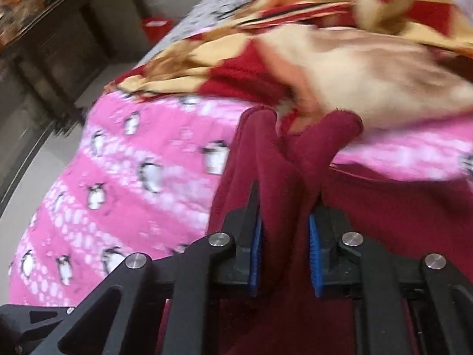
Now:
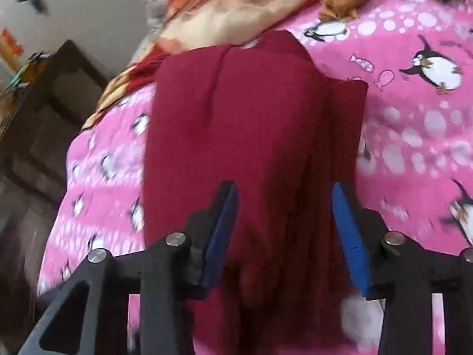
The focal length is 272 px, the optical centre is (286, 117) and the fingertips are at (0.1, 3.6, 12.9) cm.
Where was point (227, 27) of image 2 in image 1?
[386, 105]
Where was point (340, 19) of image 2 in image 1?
out of view
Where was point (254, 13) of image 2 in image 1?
[417, 102]
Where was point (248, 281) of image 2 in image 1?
out of view
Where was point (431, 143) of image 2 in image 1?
out of view
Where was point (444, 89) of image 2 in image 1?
out of view
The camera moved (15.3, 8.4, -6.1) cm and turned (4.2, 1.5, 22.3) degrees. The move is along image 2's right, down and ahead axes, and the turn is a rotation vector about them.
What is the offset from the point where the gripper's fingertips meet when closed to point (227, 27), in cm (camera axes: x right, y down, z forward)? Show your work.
Match in image 1: (386, 105)
Lens distortion: small
With the camera's turn undone = (386, 105) rotated by (-4.2, -1.5, -22.3) degrees = (370, 89)
Shift in x = 370 − 227 = 143 px
Pixels from centre = 370 − 286 = 84 px
Depth = (focal length × move right − pixels from centre × move ahead) ÷ shift = (272 × 15.3 − 84 × (-6.1)) ÷ 143 = (4161.6 − (-512.4)) ÷ 143 = 4674 ÷ 143 = 32.7 cm
Right of the camera ≈ -7.6 cm
Down from the camera ≈ -11.4 cm
From the fingertips = (right, down, depth) − fingertips = (-7.6, -11.4, 32.7) − (0.1, 3.6, 12.9) = (-7.7, -15.0, 19.8) cm
Between the fingers? no
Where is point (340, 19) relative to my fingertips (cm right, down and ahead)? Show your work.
Match in image 1: out of view, so can't triangulate
Depth ≈ 27.4 cm
Right of the camera ≈ 5.8 cm
Down from the camera ≈ -10.5 cm
From the fingertips = (right, down, depth) − fingertips = (5.8, -10.5, 27.4) − (0.1, 3.6, 12.9) = (5.7, -14.1, 14.5) cm
Between the fingers? no
